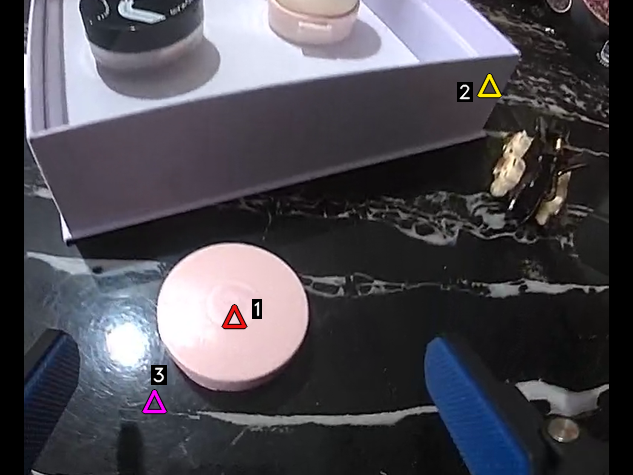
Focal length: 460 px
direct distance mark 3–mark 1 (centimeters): 4
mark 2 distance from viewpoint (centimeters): 21
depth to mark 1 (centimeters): 14
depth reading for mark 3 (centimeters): 14
